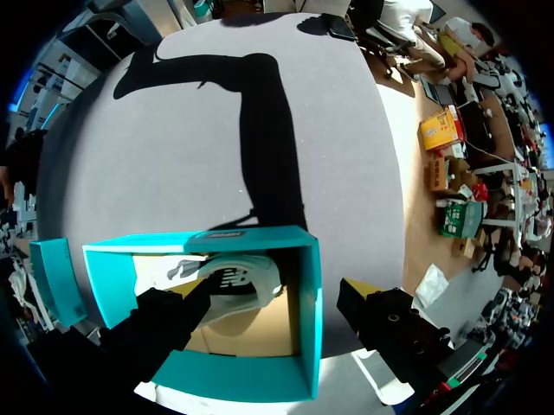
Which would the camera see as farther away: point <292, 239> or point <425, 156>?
Point <425, 156>.
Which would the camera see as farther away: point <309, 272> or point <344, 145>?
Point <344, 145>.
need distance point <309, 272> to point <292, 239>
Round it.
6cm.
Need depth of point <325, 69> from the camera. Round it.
31cm.
